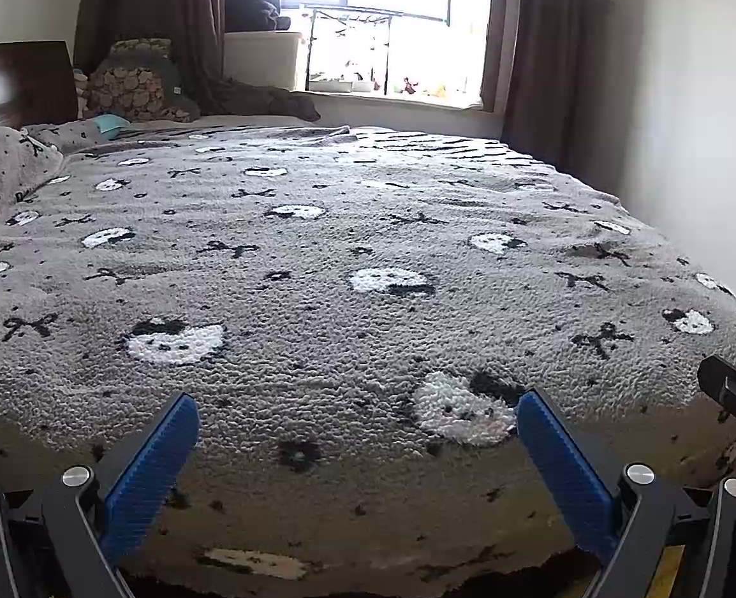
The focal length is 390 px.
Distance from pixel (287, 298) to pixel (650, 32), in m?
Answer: Approximately 1.998 metres
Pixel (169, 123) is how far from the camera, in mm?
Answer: Approximately 1417 millimetres
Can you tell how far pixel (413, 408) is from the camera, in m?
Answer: Approximately 0.287 metres
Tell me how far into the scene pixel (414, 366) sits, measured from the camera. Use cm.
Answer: Approximately 32.0 centimetres
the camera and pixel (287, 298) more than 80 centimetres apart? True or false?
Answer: False
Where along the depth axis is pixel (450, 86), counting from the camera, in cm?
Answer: Approximately 230.2 centimetres
